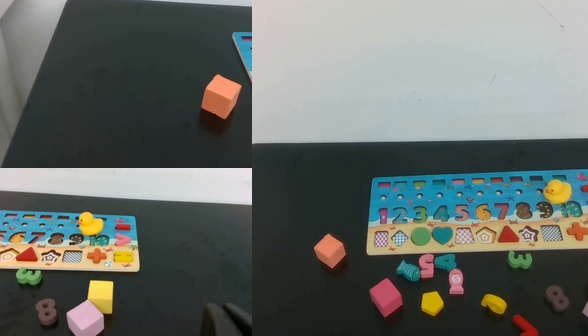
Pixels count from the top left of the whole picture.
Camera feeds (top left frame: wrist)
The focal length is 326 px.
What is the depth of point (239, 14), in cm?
63.0
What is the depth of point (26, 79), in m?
0.772
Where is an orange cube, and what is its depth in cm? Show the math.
Location: (221, 96)
Endpoints: (212, 113), (228, 79)
Apparent size = √((228 − 212)² + (113 − 79)²) = 38 px
Physical size ≈ 4.6 cm
Distance from the camera = focal length × physical size / apparent size = 326 × 4.6 / 38 = 39.5 cm
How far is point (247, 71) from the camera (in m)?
0.473
